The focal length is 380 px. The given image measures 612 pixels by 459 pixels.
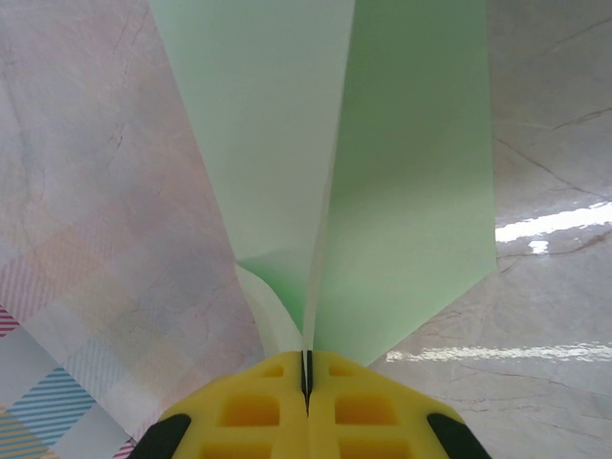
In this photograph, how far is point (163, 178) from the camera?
16.5cm

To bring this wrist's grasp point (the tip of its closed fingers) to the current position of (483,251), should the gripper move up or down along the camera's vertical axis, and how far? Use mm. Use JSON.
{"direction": "up", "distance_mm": 29}

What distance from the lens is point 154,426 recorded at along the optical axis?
2.37 inches

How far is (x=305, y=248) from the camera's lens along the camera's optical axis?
0.144 meters

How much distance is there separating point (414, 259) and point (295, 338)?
8.5 centimetres

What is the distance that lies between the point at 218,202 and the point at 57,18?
0.299ft

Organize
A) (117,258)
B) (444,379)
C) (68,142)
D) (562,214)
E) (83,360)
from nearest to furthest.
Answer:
(562,214), (444,379), (68,142), (117,258), (83,360)

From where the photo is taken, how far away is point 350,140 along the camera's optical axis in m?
0.107

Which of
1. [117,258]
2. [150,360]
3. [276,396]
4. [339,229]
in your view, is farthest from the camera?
[150,360]

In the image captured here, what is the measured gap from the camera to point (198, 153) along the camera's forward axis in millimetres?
145

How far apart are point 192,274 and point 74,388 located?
0.534 meters

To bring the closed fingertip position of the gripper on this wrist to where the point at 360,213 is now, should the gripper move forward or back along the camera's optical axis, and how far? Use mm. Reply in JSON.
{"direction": "forward", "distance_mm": 25}

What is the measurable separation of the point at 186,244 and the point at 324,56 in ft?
0.394

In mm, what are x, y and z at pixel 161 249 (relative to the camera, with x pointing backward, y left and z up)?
(-202, 76, -10)

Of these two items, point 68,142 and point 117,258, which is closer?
point 68,142

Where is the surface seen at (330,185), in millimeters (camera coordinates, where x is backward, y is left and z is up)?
(-120, -9, 14)

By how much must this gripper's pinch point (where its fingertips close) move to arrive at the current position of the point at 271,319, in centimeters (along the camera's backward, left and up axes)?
(-9.3, 1.7, -0.9)

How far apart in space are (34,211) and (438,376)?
27.7cm

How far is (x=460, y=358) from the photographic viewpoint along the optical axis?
13.7 cm

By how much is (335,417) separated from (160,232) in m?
0.152

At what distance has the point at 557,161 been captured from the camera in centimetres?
8.6

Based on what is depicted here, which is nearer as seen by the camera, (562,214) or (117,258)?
(562,214)

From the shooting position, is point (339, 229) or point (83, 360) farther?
point (83, 360)

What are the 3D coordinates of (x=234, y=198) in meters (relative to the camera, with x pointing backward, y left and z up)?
(-0.149, 0.026, 0.013)

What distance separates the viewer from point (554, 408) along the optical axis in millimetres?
128

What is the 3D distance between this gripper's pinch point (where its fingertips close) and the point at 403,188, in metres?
0.056

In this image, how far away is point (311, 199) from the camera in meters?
0.128
